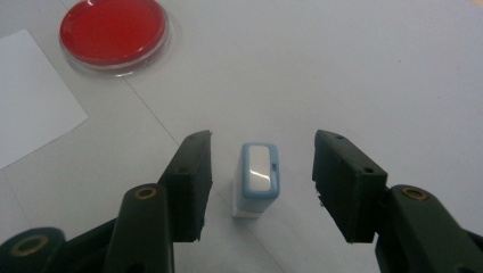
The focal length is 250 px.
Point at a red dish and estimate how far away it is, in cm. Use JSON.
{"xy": [113, 30], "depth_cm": 18.5}
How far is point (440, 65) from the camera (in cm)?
20.1
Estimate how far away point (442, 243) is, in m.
0.05
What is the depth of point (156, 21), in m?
0.19
